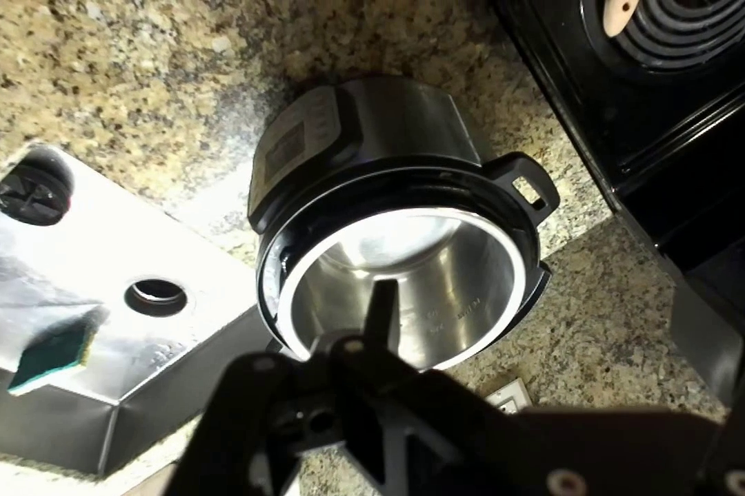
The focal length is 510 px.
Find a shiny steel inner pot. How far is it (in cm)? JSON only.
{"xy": [448, 302], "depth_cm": 49.0}
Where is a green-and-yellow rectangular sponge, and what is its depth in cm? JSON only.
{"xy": [54, 355], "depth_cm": 78.7}
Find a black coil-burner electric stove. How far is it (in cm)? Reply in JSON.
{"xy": [725, 124], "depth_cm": 54.5}
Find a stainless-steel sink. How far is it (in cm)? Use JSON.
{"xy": [172, 372], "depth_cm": 89.9}
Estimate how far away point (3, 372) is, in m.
0.822
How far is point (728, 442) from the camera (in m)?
0.077
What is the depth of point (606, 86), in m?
0.501
